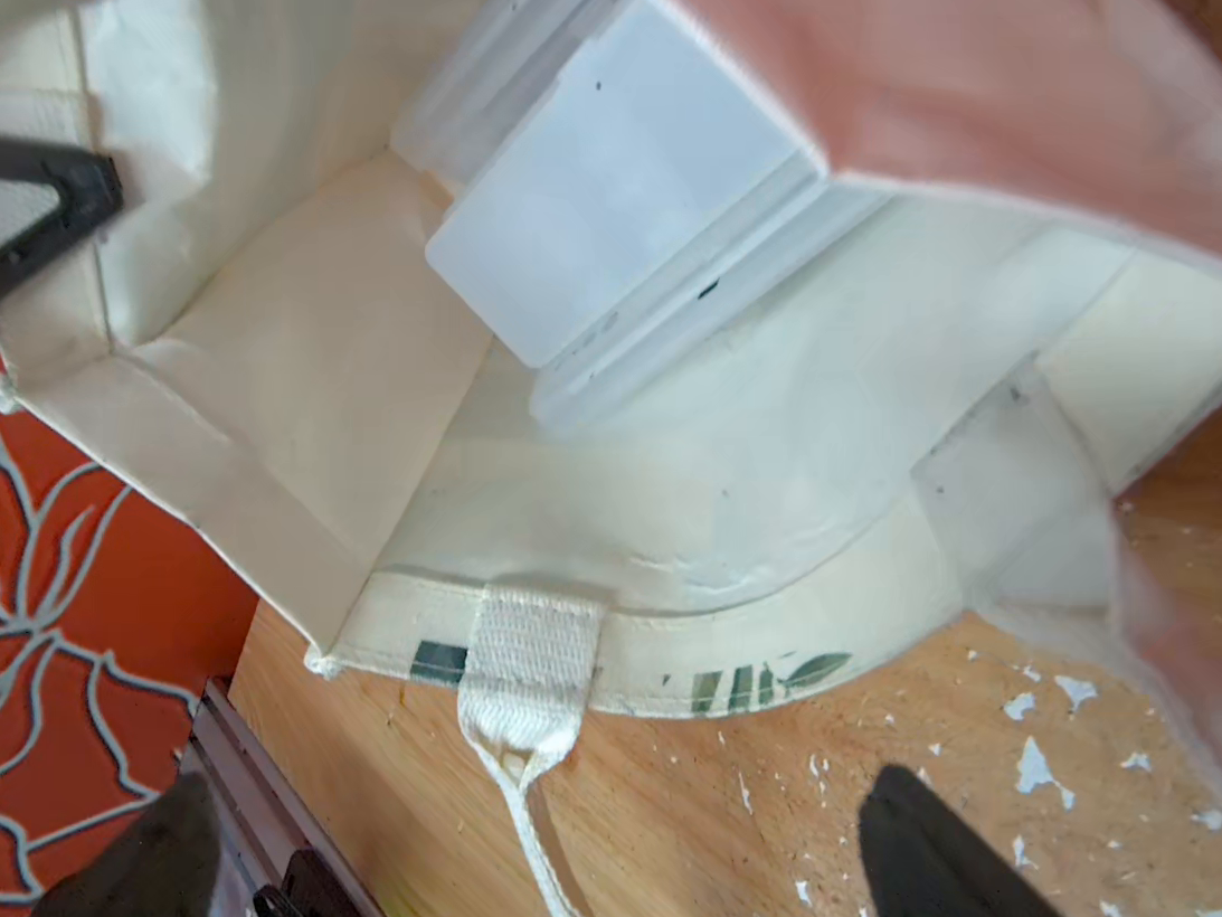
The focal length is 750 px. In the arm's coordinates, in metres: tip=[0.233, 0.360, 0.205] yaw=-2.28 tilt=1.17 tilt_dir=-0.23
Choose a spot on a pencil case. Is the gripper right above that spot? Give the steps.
Pencil case: pixel (619, 191)
Spot straight below the gripper: (1050, 819)
Error right in the image ≈ -0.046 m
Error up in the image ≈ 0.169 m
Image right, in the arm's axes = (cos(yaw), sin(yaw)) = (cos(-2.28), sin(-2.28)) = (-0.651, -0.759)
Image up, in the arm's axes = (-sin(yaw), cos(yaw)) = (0.759, -0.651)
Move = error right * image right + error up * image up = -0.046 * (-0.651, -0.759) + 0.169 * (0.759, -0.651) = (0.158, -0.075) m
Target = tip + move = (0.233, 0.360) + (0.158, -0.075) = (0.391, 0.285) m
Length of the move = sqrt(0.158^2 + (-0.075)^2) = 0.175 m
Lined up (within 0.02 m)? 0.175 >= 0.02, so no
